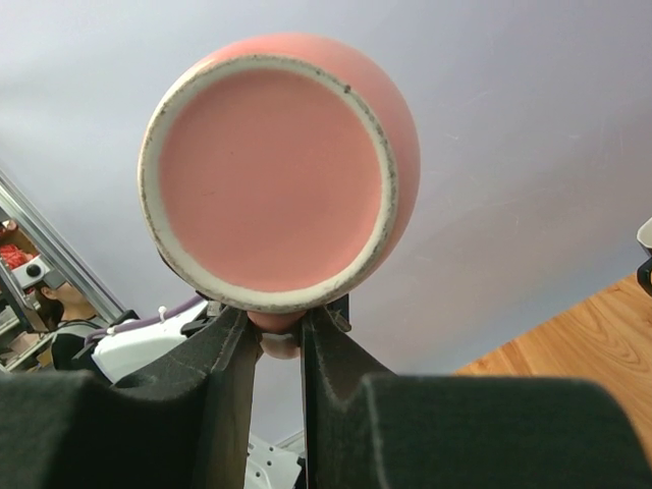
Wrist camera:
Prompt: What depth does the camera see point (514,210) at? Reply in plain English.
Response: Looks like 28.2 in.

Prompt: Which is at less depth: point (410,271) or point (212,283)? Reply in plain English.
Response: The nearer one is point (212,283).

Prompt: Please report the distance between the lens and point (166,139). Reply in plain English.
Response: Close to 3.6 in.

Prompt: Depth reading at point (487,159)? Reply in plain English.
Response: I'd estimate 27.4 in.

